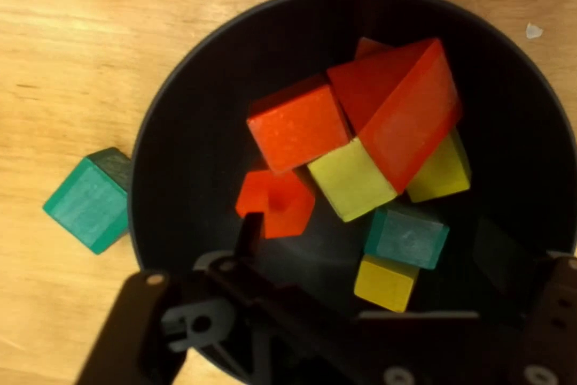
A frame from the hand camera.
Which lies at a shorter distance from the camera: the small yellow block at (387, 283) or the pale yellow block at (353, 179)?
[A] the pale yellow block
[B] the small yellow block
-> A
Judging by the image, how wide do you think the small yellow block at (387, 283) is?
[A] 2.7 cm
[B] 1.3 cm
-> A
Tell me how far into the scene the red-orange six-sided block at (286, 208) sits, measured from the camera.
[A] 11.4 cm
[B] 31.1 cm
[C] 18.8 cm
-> C
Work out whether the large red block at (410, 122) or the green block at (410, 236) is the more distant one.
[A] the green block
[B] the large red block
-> A
